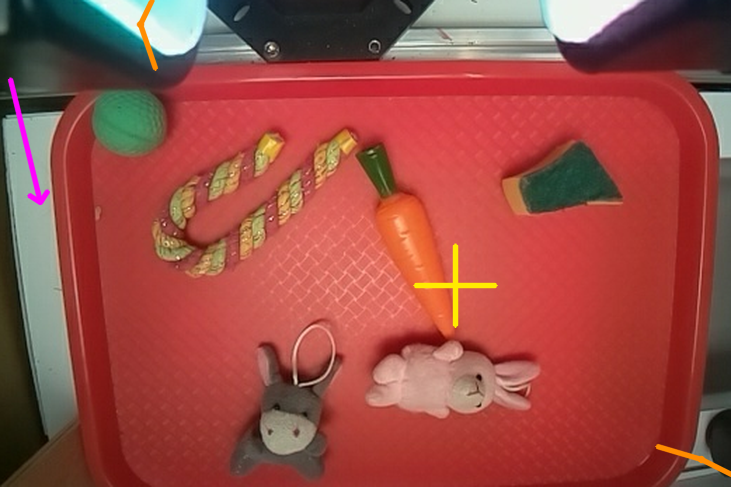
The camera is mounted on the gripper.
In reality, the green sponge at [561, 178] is 4 centimeters wide.
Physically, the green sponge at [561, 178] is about 6 centimeters in length.
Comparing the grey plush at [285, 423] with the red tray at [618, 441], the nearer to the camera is the grey plush.
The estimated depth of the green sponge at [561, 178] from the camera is 27 centimeters.
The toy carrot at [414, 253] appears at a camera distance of 28 centimeters.
